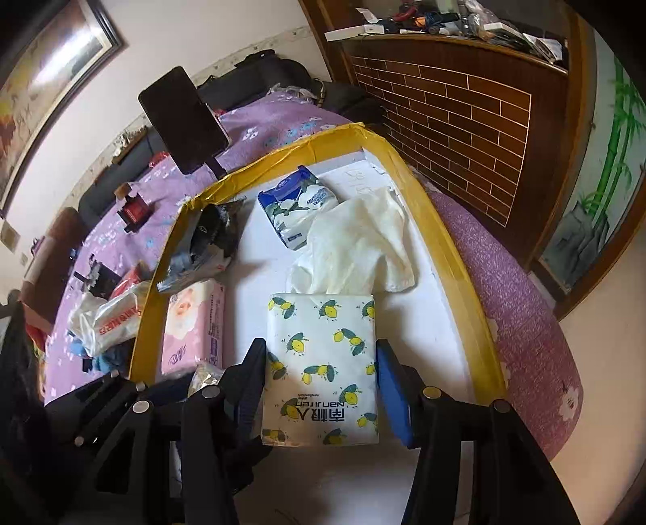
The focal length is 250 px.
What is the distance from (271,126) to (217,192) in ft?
0.682

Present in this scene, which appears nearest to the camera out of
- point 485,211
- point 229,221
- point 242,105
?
point 229,221

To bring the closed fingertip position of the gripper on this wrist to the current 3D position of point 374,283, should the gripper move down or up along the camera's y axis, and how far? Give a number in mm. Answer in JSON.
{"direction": "up", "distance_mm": 34}

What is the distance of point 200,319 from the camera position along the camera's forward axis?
168 millimetres

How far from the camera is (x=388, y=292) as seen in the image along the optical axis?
15.1cm

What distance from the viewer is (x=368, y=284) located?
0.136m

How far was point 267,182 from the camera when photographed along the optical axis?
25.3 centimetres

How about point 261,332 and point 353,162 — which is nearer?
point 261,332

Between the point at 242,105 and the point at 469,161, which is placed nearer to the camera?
the point at 469,161

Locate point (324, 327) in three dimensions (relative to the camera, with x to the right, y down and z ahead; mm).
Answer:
(3, 22, 113)

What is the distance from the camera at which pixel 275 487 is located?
0.108 meters

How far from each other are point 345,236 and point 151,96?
0.344 m

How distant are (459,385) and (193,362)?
166 mm

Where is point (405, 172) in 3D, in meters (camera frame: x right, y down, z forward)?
(0.058, -0.072, 0.149)

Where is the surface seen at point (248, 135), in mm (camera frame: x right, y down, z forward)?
(-136, -276, 405)

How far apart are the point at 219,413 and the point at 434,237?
0.439 feet

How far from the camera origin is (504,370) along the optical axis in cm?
10.6

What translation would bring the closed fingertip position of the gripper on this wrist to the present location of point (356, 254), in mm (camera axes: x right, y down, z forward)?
(21, -51, 14)

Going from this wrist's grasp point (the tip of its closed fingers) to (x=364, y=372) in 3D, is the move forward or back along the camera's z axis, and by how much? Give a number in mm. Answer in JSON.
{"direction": "back", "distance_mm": 25}

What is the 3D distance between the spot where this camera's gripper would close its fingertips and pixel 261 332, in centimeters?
6.1

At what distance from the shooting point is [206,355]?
156mm

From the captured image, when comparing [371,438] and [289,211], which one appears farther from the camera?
[289,211]

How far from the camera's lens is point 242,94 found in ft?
3.752

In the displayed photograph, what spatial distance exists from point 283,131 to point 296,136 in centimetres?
4.3

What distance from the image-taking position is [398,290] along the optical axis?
5.62 inches

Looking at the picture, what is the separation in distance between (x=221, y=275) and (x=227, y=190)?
0.106 meters

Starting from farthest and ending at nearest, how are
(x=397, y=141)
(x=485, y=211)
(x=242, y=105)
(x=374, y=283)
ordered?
1. (x=242, y=105)
2. (x=397, y=141)
3. (x=485, y=211)
4. (x=374, y=283)
